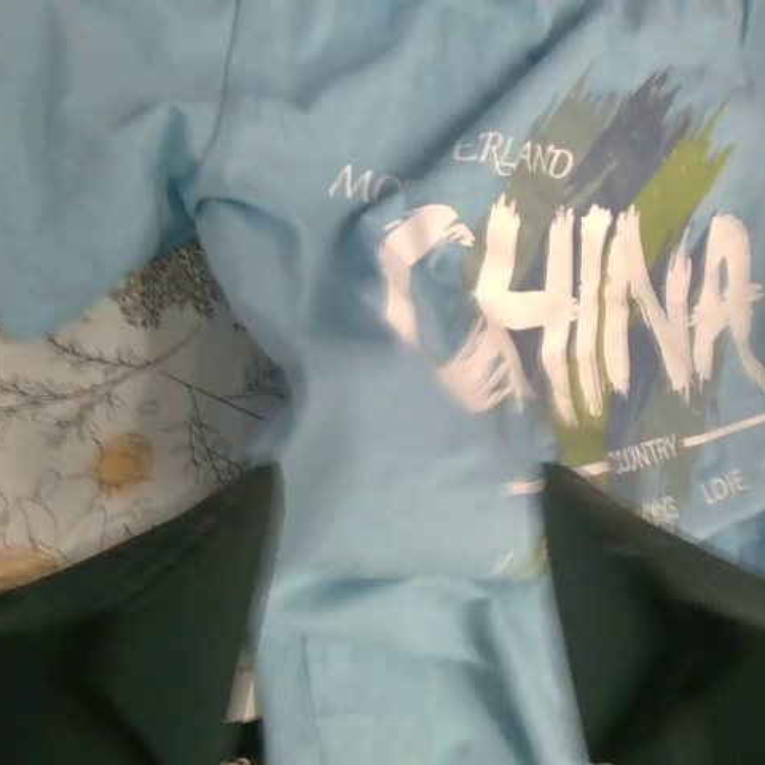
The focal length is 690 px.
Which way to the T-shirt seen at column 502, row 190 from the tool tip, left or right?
right
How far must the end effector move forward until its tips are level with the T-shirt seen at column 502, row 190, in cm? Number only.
19.7
